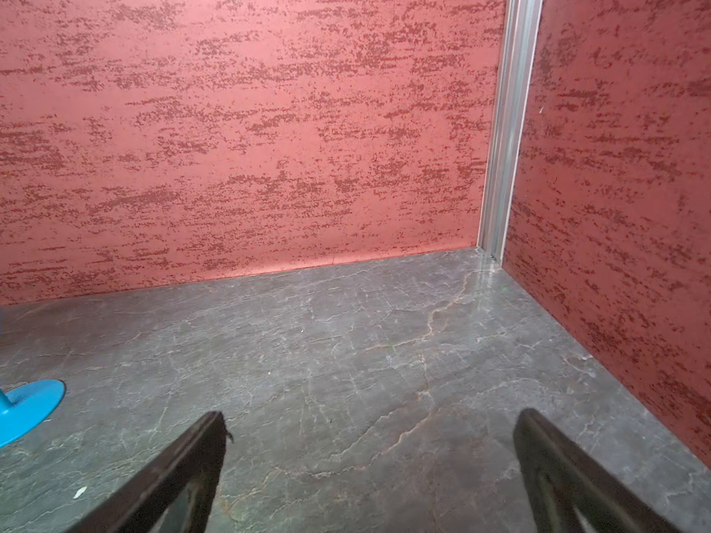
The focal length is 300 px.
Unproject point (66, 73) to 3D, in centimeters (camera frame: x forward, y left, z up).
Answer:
(36.2, 34.3, 21.4)

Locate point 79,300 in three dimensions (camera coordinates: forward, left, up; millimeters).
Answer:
(455, 407, -46)

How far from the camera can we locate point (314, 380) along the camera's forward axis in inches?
11.67

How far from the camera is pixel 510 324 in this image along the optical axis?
0.338 metres

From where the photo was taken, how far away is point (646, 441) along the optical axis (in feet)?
0.722

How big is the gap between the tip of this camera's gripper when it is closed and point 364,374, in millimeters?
209

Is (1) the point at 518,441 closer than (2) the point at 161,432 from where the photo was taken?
Yes

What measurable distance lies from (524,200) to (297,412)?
41.3 cm

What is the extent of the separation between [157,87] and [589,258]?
0.558m

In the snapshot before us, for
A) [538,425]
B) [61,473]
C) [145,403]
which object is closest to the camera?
[538,425]

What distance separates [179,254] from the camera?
1.584 ft

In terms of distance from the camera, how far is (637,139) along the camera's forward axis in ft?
0.880

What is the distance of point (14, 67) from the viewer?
355 millimetres

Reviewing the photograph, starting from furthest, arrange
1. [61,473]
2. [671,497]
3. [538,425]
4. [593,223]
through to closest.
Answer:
[593,223]
[61,473]
[671,497]
[538,425]

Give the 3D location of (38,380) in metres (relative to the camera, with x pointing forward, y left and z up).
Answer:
(0.327, 0.334, -0.112)

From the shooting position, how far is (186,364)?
0.330 metres

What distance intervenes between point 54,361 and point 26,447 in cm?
11.4

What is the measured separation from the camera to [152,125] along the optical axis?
396 millimetres

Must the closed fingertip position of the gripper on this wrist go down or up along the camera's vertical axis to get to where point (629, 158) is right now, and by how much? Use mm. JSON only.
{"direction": "up", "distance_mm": 146}

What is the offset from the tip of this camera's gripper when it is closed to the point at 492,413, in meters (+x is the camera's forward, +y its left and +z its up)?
(0.155, -0.113, -0.067)

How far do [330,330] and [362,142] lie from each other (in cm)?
25.6

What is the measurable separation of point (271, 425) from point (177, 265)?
341 millimetres

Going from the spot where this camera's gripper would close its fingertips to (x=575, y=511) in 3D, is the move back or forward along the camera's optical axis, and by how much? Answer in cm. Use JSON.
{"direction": "back", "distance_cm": 2.8}

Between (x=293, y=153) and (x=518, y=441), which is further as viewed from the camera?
(x=293, y=153)

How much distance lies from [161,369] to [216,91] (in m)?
0.320

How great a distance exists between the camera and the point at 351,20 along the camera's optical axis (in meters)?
0.371
